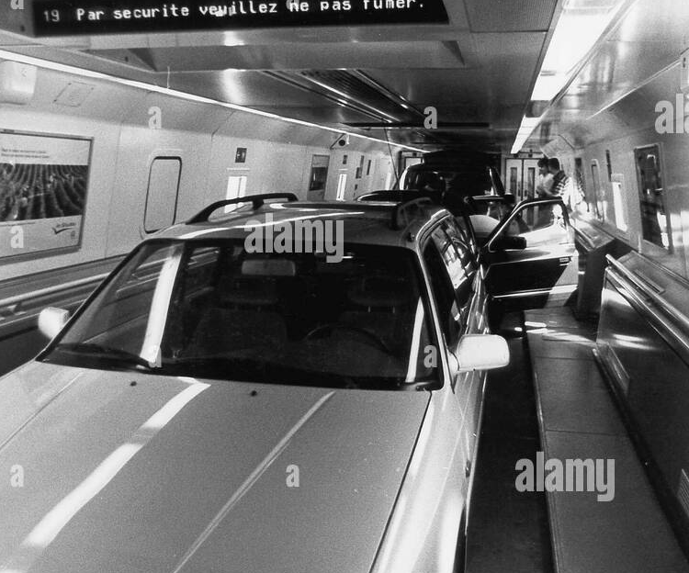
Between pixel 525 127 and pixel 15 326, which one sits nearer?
pixel 15 326

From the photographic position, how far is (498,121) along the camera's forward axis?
12.1 metres

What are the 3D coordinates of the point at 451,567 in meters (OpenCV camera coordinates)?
(0.37, 0.97, 2.78)

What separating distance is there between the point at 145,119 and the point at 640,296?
4715mm

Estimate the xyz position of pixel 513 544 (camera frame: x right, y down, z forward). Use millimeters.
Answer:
(917, 1416, 4438)

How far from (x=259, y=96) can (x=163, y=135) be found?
113 cm

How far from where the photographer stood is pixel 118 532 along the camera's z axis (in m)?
2.30

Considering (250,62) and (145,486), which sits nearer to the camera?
(145,486)

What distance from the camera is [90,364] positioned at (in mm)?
3353

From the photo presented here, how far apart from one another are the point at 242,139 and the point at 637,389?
587 cm

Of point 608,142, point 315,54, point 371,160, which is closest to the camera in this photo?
point 315,54

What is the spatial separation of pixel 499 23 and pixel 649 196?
5.26m

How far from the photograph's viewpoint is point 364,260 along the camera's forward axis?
3773 millimetres

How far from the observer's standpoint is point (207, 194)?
9.43 metres

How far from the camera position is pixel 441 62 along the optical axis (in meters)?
5.54

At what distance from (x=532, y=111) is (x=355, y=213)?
660 centimetres

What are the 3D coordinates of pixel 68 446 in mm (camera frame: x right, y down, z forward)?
(-973, 564, 2748)

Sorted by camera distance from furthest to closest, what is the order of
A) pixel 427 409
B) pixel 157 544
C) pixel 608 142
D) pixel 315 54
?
pixel 608 142
pixel 315 54
pixel 427 409
pixel 157 544

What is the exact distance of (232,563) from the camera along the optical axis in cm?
219

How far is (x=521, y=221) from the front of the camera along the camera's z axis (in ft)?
29.1

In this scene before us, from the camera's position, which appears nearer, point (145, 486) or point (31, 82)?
point (145, 486)

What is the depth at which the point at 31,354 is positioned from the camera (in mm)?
5979

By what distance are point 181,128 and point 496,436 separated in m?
4.55
